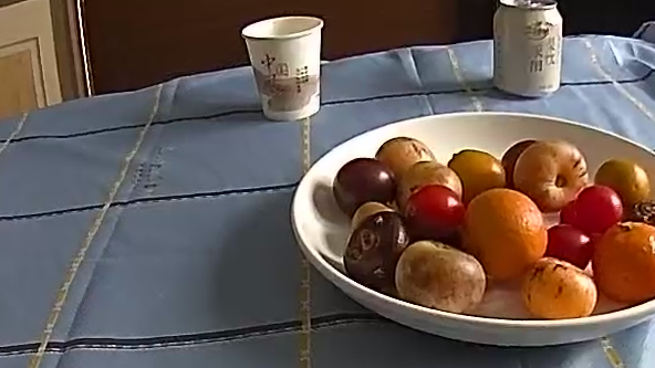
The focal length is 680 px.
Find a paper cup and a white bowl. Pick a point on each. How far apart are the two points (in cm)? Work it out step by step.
Paper cup: at (283, 49), depth ≈ 56.3 cm
White bowl: at (321, 229), depth ≈ 40.4 cm
Offset across the image ≈ 18.0 cm
Depth offset = 56.3 - 40.4 = 15.9 cm
Total distance = √(offset across the image² + depth offset²) = √(18.0² + 15.9²) = 24.0 cm
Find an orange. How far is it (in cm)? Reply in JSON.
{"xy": [505, 229], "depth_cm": 34.6}
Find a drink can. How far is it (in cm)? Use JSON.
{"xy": [529, 24], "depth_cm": 58.5}
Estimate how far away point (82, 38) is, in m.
1.210
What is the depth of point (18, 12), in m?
1.168
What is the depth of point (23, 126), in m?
0.644
